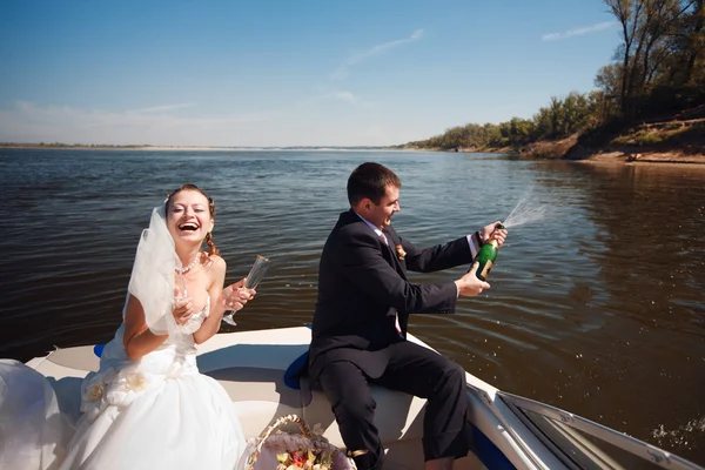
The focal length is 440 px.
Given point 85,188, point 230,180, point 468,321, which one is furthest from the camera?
point 230,180

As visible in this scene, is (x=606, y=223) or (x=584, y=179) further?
(x=584, y=179)

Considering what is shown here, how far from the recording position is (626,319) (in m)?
6.00

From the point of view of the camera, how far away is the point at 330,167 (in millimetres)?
47500

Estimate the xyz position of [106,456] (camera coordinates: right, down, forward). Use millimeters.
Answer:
(-1053, 947, 1866)

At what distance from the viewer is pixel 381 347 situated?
2967mm

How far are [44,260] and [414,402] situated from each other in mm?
9269

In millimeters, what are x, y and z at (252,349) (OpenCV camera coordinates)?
(-796, 907, 3455)

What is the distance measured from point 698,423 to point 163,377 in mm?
4510

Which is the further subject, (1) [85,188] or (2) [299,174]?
(2) [299,174]

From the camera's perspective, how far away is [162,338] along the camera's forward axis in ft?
7.04

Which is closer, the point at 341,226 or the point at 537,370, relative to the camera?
the point at 341,226

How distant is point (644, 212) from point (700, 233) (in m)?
2.97

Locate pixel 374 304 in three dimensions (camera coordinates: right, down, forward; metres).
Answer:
(0.15, 0.48, 2.98)

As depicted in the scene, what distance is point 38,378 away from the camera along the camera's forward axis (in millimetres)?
2148

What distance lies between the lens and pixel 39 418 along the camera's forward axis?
2.03 meters

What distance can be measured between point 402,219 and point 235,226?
5.23 meters

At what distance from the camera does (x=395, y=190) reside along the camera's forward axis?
2967 millimetres

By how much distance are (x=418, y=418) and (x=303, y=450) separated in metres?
0.80

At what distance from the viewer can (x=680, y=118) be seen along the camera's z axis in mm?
39344

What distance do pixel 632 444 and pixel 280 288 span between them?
20.0ft

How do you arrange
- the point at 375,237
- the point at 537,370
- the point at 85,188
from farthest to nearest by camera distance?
the point at 85,188 → the point at 537,370 → the point at 375,237

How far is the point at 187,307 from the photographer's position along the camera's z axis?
217 cm
